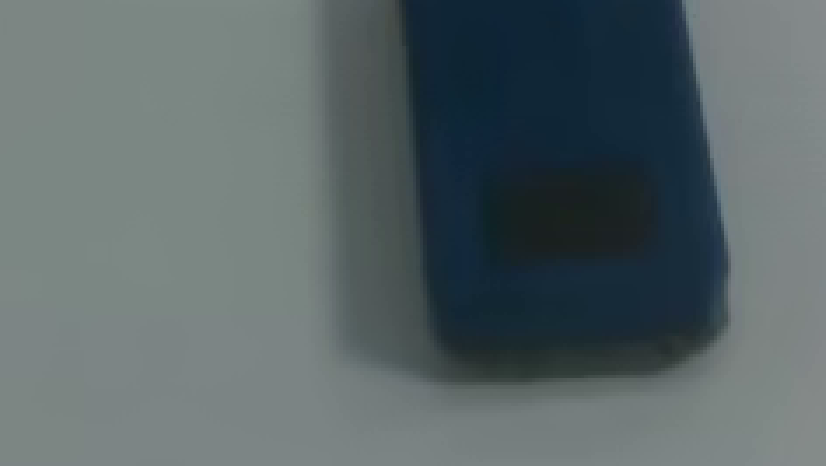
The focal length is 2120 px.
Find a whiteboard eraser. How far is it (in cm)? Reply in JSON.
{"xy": [554, 103], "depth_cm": 40.3}
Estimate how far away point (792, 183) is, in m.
0.431
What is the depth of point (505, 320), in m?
0.388
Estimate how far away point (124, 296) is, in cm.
43.4
